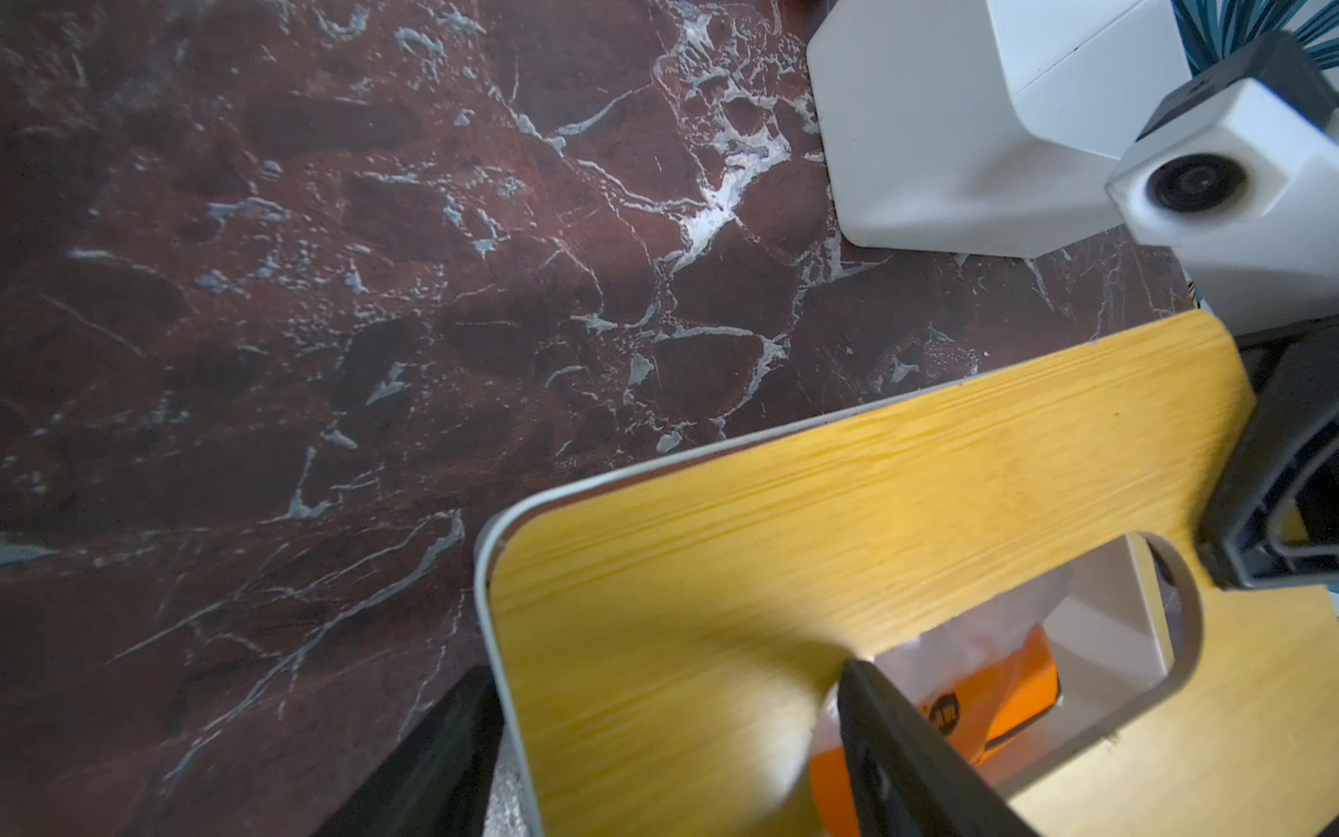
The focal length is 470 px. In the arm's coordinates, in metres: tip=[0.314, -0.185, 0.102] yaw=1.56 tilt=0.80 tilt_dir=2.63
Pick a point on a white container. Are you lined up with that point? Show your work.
White container: pixel (987, 106)
Where the gripper would land if it went straight down: (668, 682)
Error right in the picture ≈ 0.140 m
Error up in the picture ≈ 0.183 m
Picture right, in the arm's axes = (cos(yaw), sin(yaw)) = (cos(1.56), sin(1.56)) = (0.011, 1.000)
Picture up, in the arm's axes = (-sin(yaw), cos(yaw)) = (-1.000, 0.011)
Move = error right × picture right + error up × picture up = 0.140 × (0.011, 1.000) + 0.183 × (-1.000, 0.011) = (-0.181, 0.142) m
Goal = tip + move = (0.314, -0.185) + (-0.181, 0.142) = (0.133, -0.043) m
Length of the move = √((-0.181)² + 0.142²) = 0.230 m
Lined up (within 0.02 m)? 0.230 ≥ 0.02, so no
